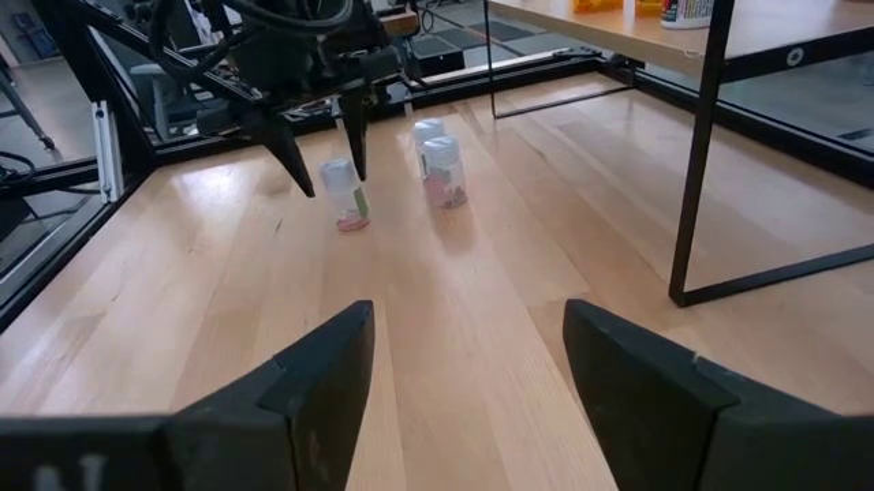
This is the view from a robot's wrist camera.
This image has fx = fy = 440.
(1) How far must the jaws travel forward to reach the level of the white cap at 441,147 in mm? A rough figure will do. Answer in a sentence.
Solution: To be level with the white cap at 441,147, the gripper must still advance 306 mm.
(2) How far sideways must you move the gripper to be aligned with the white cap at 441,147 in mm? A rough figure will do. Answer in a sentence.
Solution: The left/right gap between the gripper fingers and the white cap at 441,147 measures 5 mm to the left.
